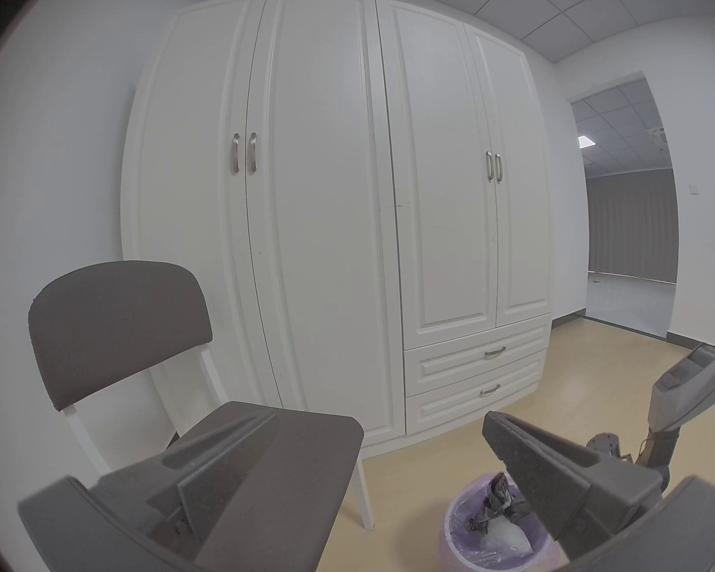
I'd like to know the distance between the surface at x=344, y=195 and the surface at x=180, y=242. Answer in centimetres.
45.6
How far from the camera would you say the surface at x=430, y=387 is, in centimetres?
73.6
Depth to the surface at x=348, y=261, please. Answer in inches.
24.5
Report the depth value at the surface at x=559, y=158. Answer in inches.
56.1
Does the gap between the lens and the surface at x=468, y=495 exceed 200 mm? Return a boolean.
true
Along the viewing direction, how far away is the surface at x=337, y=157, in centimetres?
58.0
